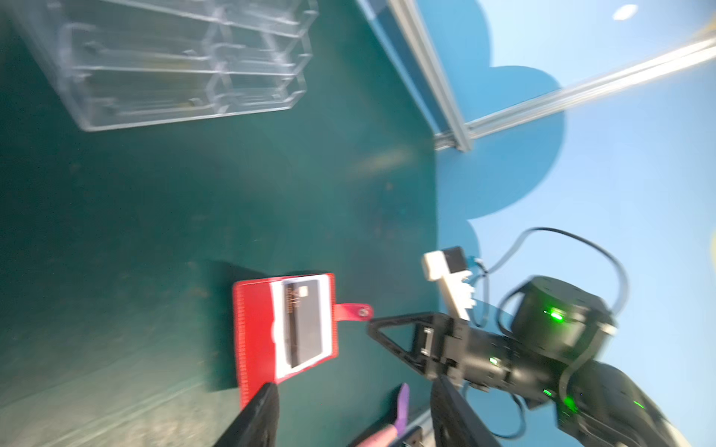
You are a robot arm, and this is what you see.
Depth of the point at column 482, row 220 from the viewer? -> The camera is 668 mm from the point at column 482, row 220.
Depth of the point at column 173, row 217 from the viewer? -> The camera is 195 mm from the point at column 173, row 217.
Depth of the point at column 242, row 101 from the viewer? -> The camera is 249 mm from the point at column 242, row 101.
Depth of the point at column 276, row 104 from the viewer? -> The camera is 282 mm from the point at column 276, row 104.
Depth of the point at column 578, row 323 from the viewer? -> The camera is 223 mm from the point at column 578, row 323.
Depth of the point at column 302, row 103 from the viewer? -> The camera is 313 mm from the point at column 302, row 103.
